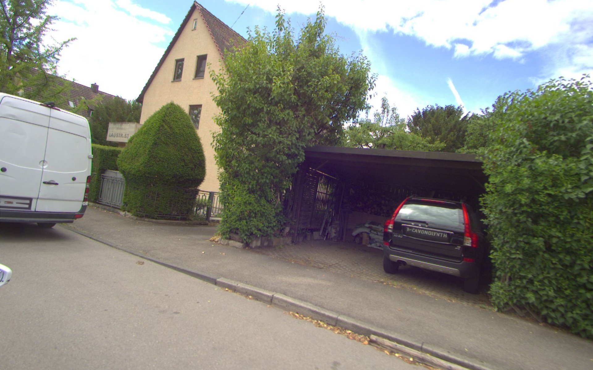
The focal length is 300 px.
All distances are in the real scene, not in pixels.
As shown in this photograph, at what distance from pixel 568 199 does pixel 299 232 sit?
622 cm

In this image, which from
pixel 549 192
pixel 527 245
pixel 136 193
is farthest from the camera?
pixel 136 193

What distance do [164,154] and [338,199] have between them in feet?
20.0

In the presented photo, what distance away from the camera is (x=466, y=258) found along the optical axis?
5.22m

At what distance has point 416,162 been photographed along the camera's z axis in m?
6.54

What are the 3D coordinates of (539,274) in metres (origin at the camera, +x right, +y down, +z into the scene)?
(3.41, 1.11, 4.30)

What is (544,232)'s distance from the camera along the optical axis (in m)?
4.22

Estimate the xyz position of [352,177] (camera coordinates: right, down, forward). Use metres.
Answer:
(2.03, -0.58, 11.24)

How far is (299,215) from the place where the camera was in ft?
28.9

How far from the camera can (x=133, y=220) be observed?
370 inches

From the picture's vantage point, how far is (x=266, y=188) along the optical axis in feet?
24.6

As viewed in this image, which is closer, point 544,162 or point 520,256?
point 544,162

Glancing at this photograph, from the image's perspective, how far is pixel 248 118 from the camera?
24.4ft

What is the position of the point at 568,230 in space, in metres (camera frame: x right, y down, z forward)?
(3.63, 0.49, 4.10)

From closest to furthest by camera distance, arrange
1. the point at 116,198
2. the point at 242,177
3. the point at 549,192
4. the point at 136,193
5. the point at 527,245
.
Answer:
1. the point at 549,192
2. the point at 527,245
3. the point at 242,177
4. the point at 136,193
5. the point at 116,198

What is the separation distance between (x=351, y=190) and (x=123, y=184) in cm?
816

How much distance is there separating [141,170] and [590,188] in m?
9.97

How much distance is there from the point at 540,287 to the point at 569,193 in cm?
131

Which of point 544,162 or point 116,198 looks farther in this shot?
point 116,198

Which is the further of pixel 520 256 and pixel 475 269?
pixel 475 269

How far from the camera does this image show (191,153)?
1015 centimetres

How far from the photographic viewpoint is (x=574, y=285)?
4071 millimetres

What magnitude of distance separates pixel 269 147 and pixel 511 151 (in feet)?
16.0
